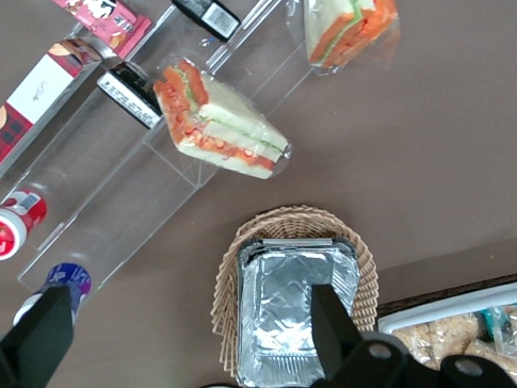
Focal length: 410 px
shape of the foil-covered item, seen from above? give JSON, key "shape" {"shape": "rectangular"}
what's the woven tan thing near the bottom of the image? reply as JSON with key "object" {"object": "wicker basket"}
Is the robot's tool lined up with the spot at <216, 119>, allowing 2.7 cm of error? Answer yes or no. no
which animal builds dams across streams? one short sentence Beavers build dams across streams.
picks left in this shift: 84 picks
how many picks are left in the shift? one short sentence There are 84 picks left in the shift.
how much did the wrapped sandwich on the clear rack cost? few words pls Can't tell from the photo.
